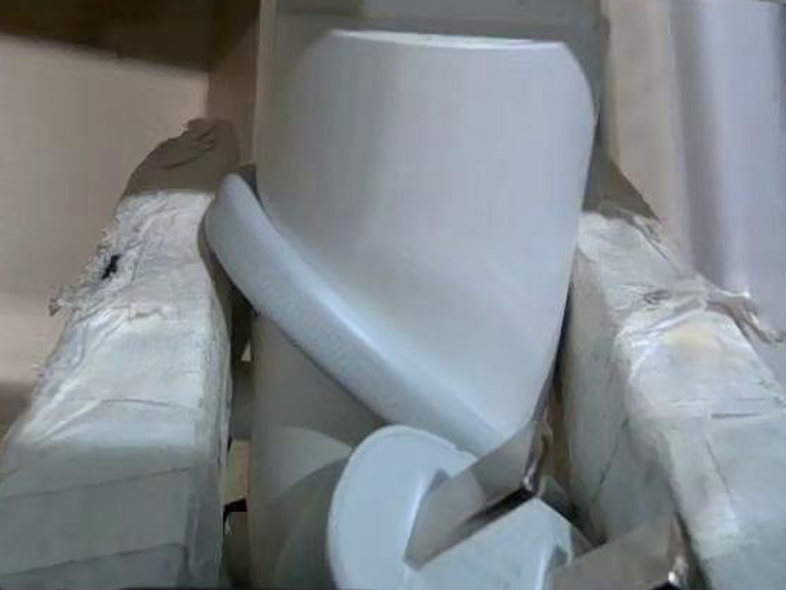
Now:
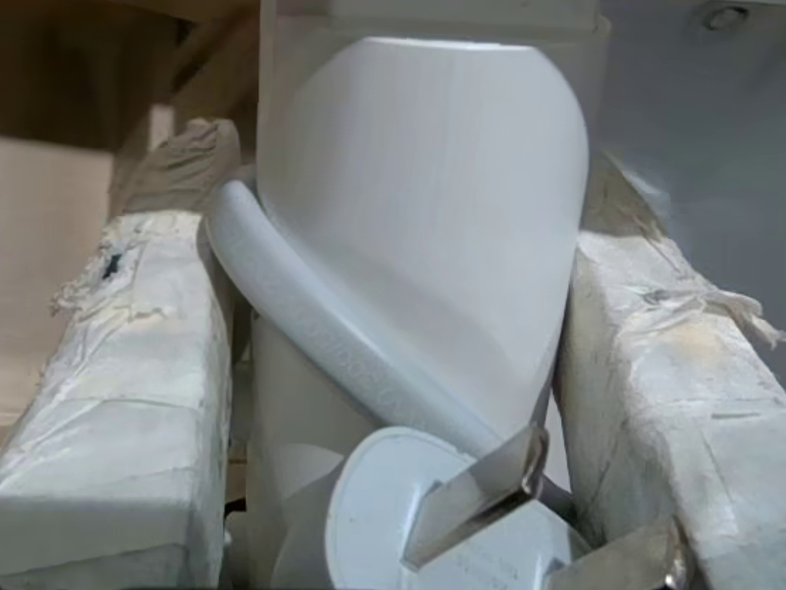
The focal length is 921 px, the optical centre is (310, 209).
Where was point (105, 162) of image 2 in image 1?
[197, 83]
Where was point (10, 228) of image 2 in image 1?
[91, 157]
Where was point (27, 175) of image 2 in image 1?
[110, 98]
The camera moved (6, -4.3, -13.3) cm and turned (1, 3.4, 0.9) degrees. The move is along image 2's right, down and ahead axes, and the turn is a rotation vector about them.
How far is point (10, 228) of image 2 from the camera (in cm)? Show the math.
Match in image 1: (91, 157)
Lens distortion: small
Corrected for the turn = (91, 157) rotated by (-1, -3.4, -0.9) degrees = (32, 176)
Shift in y = 176 - 228 = -52 px
Pixels from centre = 176 - 209 = -33 px
Depth = (focal length * move down - pixels from centre * move ahead) / shift = (921 * (-4.3) - (-33) * (-13.3)) / (-52) = (-3960.3 - 438.9) / (-52) = -4399.2 / (-52) = 84.6 cm
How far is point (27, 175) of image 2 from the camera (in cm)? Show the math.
Match in image 1: (110, 98)
Lens distortion: small
Corrected for the turn = (110, 98) rotated by (-1, -3.4, -0.9) degrees = (51, 116)
Shift in y = 116 - 175 = -59 px
Pixels from centre = 116 - 209 = -93 px
Depth = (focal length * move down - pixels from centre * move ahead) / shift = (921 * (-4.3) - (-93) * (-13.3)) / (-59) = (-3960.3 - 1236.9) / (-59) = -5197.2 / (-59) = 88.1 cm
